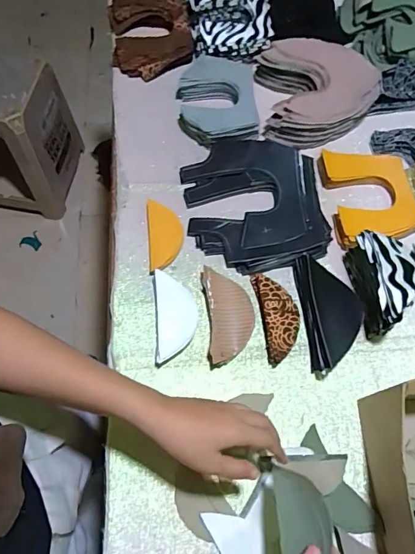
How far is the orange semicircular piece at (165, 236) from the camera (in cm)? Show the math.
Edges: (149, 198), (153, 271)
Physical span: about 10.1 cm
Span in pixels = sqrt((153 - 149)^2 + (271 - 198)^2) = 73 px
Focal length: about 420 px
Distance = focal length * physical span / span in pixels = 420 * 10.1 / 73 = 58.1 cm
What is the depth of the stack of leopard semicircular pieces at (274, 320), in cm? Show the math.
Edges: (258, 272), (278, 364)
Physical span: about 12.2 cm
Span in pixels = sqrt((278 - 258)^2 + (364 - 272)^2) = 94 px
Distance = focal length * physical span / span in pixels = 420 * 12.2 / 94 = 54.5 cm
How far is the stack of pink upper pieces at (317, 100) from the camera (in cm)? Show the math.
Edges: (253, 78), (381, 78)
Physical span: about 20.8 cm
Span in pixels = 381 - 253 = 128 px
Distance = focal length * physical span / span in pixels = 420 * 20.8 / 128 = 68.2 cm
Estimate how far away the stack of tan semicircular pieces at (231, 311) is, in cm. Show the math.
Edges: (207, 266), (217, 368)
Physical span: about 13.1 cm
Span in pixels = sqrt((217 - 207)^2 + (368 - 266)^2) = 102 px
Distance = focal length * physical span / span in pixels = 420 * 13.1 / 102 = 53.9 cm
